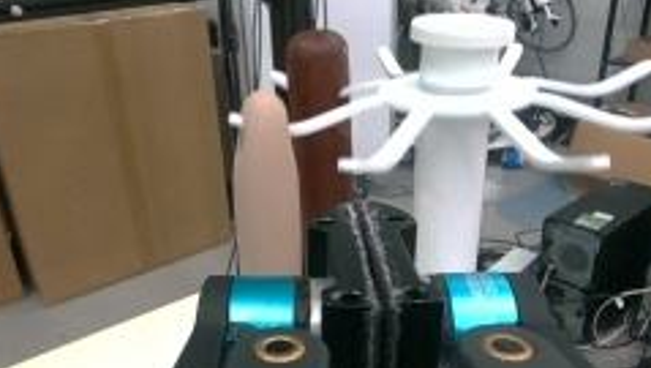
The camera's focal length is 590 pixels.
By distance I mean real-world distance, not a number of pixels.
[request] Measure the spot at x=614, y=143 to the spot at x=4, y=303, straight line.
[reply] 2.41 m.
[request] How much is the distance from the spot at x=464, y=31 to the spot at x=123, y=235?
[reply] 2.04 m.
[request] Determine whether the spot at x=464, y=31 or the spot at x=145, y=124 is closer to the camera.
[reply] The spot at x=464, y=31.
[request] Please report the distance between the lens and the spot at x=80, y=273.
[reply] 1.97 m.
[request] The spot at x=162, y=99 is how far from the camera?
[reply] 1.99 m.
